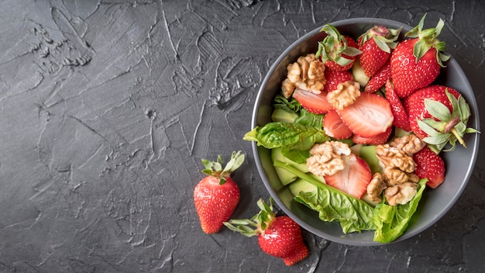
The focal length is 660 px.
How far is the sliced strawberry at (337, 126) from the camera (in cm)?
49.7
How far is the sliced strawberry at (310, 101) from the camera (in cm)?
49.9
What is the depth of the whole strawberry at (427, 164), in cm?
49.0
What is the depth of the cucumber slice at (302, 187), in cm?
51.8
